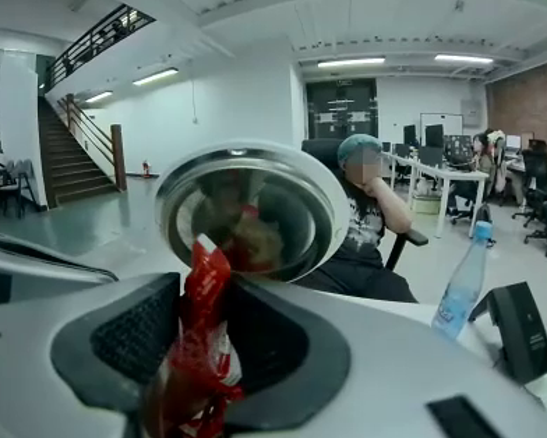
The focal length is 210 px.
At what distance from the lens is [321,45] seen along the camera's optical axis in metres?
3.24

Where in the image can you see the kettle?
[250, 155]

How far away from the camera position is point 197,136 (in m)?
3.74

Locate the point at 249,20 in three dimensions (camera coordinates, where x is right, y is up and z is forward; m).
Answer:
(-0.141, 2.755, 2.174)

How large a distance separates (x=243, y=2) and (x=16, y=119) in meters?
3.60

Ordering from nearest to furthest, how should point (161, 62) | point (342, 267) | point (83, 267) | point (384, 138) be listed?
point (83, 267) → point (342, 267) → point (161, 62) → point (384, 138)

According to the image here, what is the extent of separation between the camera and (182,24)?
5.553 feet

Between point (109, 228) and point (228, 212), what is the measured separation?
2.52 metres

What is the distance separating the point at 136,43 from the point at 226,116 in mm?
2102

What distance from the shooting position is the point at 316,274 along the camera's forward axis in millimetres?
875

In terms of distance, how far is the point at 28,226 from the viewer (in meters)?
1.46

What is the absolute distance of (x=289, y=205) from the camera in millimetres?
123

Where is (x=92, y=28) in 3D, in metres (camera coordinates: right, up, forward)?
(-3.482, 3.894, 2.092)

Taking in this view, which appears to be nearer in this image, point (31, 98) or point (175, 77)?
point (31, 98)

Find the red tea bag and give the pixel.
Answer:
(197, 357)

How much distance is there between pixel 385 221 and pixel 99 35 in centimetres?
550.6

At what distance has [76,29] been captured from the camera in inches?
104.76

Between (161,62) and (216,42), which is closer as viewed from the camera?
(216,42)

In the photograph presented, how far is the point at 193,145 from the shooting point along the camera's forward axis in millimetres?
3837
